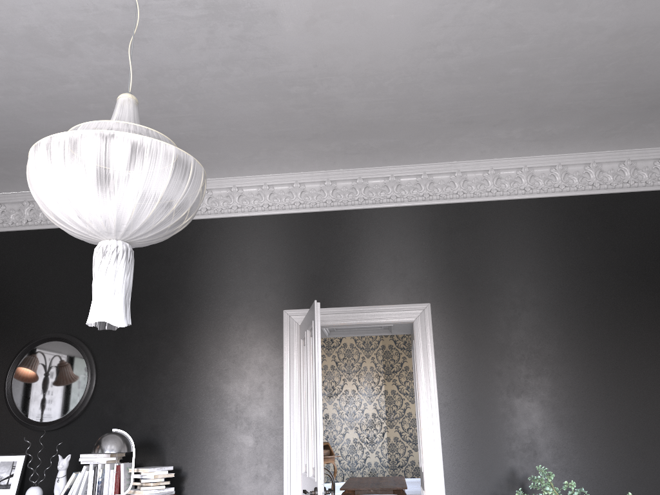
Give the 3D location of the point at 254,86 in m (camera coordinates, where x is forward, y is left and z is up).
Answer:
(4.30, 0.57, 1.30)

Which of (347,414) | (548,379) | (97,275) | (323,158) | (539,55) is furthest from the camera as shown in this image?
(347,414)

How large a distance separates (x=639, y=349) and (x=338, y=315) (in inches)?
106

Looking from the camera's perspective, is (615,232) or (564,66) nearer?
(564,66)

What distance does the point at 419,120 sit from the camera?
4846 millimetres

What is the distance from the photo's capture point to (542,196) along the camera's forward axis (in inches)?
217

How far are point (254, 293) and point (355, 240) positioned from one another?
112cm

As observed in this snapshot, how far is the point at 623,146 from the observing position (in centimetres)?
539

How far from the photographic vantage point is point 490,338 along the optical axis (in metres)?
5.21

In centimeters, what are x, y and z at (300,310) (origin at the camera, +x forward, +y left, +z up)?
(544, 28, -49)

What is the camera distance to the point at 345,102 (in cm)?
455

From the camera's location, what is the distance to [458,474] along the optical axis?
4.91 metres

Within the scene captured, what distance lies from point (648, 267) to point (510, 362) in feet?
5.11

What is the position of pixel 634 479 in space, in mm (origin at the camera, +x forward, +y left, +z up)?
(4758, -2536, -1834)

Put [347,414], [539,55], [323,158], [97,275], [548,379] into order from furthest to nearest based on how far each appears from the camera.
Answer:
[347,414] > [323,158] > [548,379] > [539,55] > [97,275]

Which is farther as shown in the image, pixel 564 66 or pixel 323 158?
pixel 323 158

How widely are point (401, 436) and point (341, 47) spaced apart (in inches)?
448

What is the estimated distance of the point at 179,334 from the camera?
552 cm

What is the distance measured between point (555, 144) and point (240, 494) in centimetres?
428

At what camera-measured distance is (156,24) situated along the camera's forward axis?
3.63 metres

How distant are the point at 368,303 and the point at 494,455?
1716 mm

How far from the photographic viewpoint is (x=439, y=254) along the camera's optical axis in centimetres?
548

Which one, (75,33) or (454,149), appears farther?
(454,149)
